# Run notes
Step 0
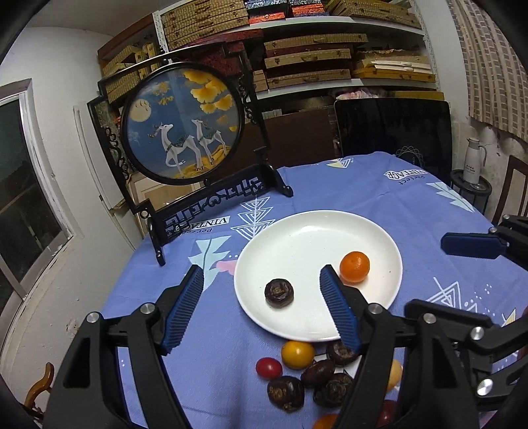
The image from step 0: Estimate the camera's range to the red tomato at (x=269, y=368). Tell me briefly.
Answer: Approximately 0.177 m.
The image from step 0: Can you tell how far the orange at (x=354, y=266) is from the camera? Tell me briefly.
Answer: It's roughly 0.248 m from the lens.
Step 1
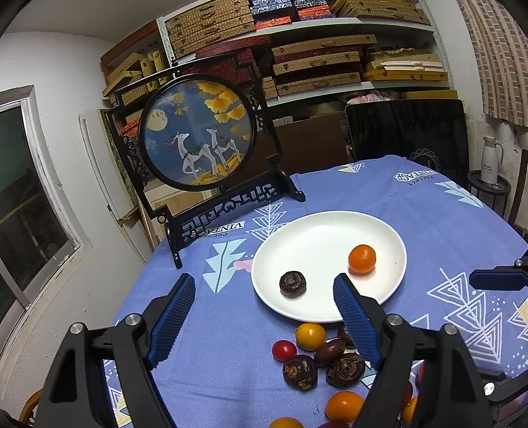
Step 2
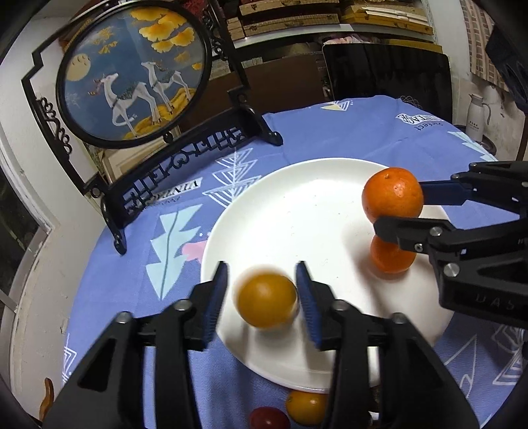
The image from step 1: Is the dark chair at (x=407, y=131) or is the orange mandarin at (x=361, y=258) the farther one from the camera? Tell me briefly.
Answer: The dark chair sits farther back.
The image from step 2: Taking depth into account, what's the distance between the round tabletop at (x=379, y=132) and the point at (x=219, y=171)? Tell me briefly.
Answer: Roughly 0.331 m.
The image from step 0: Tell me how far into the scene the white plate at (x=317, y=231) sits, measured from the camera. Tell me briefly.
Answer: 0.373 m.
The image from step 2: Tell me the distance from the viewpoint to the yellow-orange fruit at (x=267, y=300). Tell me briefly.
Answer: The depth is 0.098 m.
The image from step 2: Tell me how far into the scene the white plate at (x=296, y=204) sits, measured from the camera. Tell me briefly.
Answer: Around 0.247 m.
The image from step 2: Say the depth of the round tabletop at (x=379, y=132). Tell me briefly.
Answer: Somewhere near 0.326 m.
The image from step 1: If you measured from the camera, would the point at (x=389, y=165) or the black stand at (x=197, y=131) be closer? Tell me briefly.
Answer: The black stand at (x=197, y=131) is the nearer one.
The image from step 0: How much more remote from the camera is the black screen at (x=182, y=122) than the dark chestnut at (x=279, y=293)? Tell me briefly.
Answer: 0.151 m.
